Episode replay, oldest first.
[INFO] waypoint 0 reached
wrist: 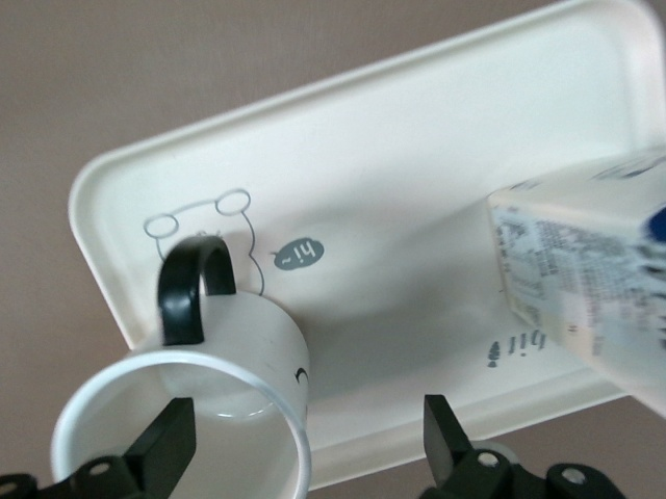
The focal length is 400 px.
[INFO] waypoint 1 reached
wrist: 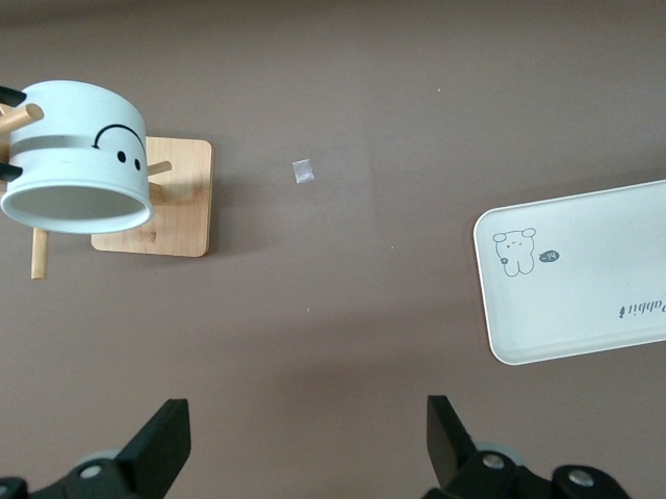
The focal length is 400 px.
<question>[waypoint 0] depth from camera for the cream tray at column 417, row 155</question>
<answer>0.212 m</answer>
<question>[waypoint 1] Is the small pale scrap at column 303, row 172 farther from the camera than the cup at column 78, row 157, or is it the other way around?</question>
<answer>The small pale scrap</answer>
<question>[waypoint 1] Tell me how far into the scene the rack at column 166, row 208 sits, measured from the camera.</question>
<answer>0.543 m</answer>
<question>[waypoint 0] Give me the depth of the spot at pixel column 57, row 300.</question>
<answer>0.221 m</answer>
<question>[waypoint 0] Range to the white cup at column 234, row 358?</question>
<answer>0.146 m</answer>
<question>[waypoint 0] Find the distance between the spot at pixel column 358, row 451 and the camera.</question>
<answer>0.249 m</answer>
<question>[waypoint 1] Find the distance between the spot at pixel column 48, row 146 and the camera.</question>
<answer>0.260 m</answer>
